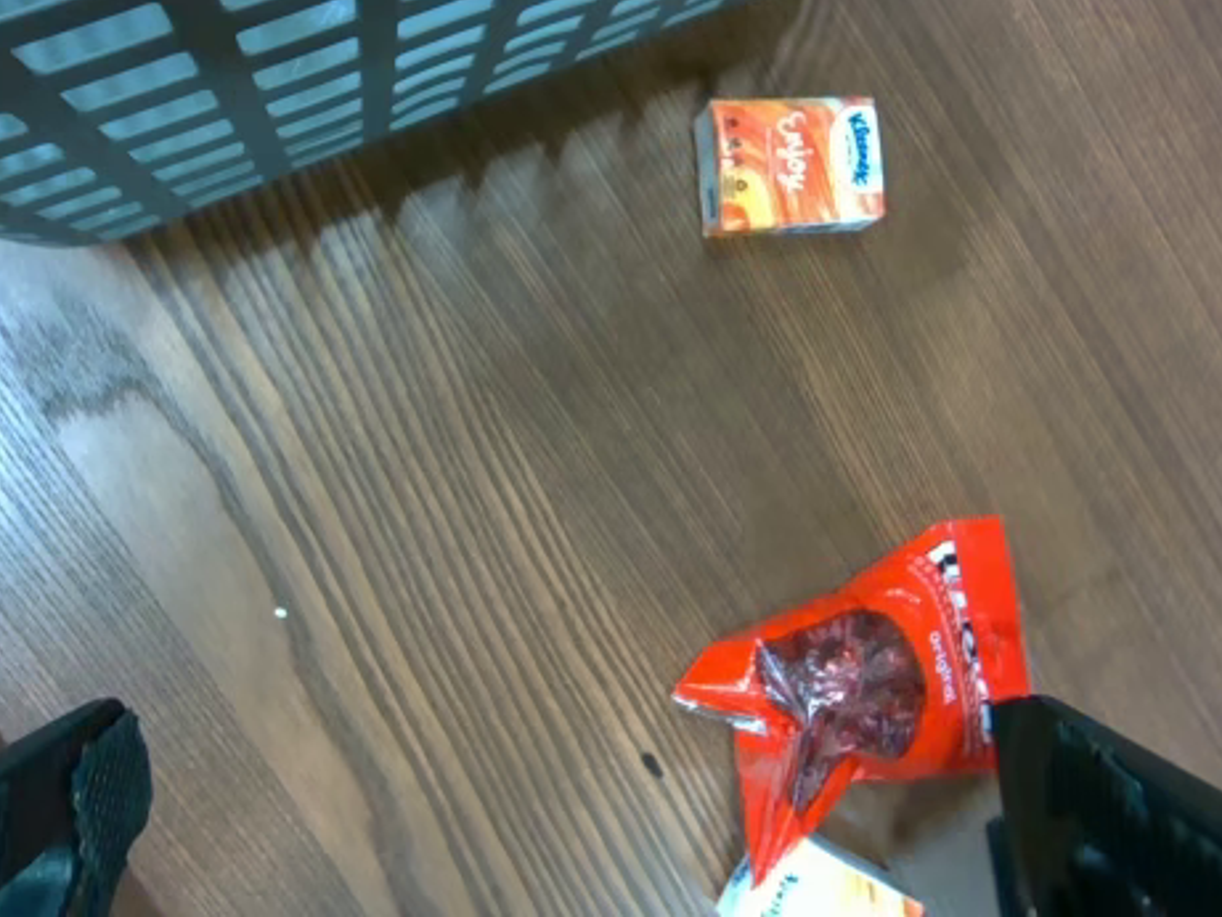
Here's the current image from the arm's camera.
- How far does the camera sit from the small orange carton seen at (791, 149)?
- About 13.8 inches
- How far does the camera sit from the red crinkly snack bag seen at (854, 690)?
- About 13.3 inches
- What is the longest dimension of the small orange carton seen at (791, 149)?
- About 3.0 inches
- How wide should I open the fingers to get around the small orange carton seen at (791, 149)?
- About 2.1 inches
